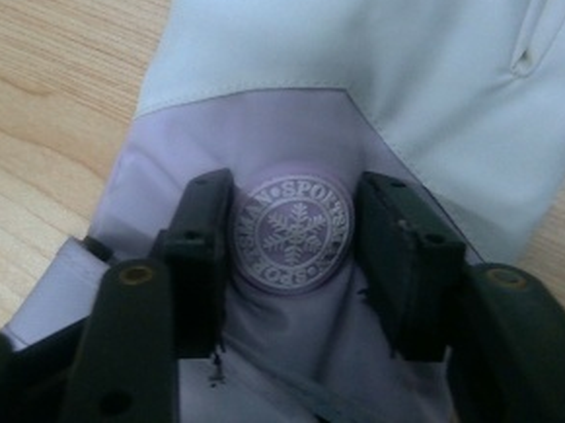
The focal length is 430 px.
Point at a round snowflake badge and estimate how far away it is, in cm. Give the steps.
Pixel: (291, 225)
Edge pixels: (232, 233), (351, 233)
Apparent span = 351 - 232 = 119 px
Physical span ≈ 2.6 cm
Depth = focal length * physical span / apparent span = 430 * 2.6 / 119 = 9.4 cm
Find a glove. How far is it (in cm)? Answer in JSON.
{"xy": [417, 67], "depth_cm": 10.2}
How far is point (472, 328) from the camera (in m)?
0.06
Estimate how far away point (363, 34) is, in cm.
10.6
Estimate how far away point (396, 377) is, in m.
0.09
